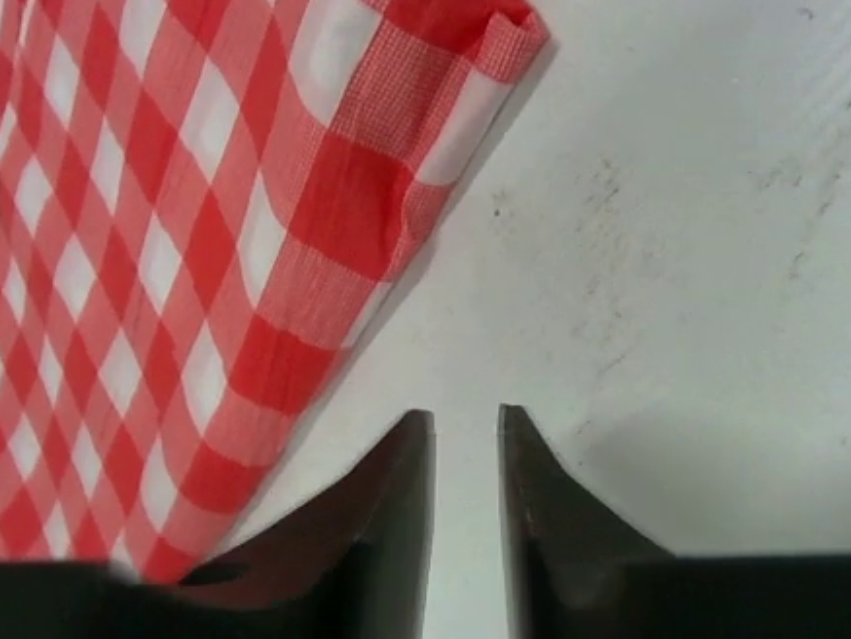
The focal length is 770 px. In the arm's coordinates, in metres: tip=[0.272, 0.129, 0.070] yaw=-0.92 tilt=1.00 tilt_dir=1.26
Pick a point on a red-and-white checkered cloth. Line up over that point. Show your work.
Red-and-white checkered cloth: at (244, 57)
Going straight down, the gripper lands at: (597, 388)
Error right in the image ≈ -0.118 m
Error up in the image ≈ 0.092 m
Image right, in the arm's axes = (cos(yaw), sin(yaw)) = (cos(-0.92), sin(-0.92)) = (0.606, -0.796)
Image up, in the arm's axes = (-sin(yaw), cos(yaw)) = (0.796, 0.606)
Move = error right * image right + error up * image up = -0.118 * (0.606, -0.796) + 0.092 * (0.796, 0.606) = (0.002, 0.150) m
Target = tip + move = (0.272, 0.129) + (0.002, 0.150) = (0.274, 0.279) m
Distance to move = sqrt(0.002^2 + 0.150^2) = 0.150 m
Lined up to begin with (within 0.02 m)? 0.150 >= 0.02, so no
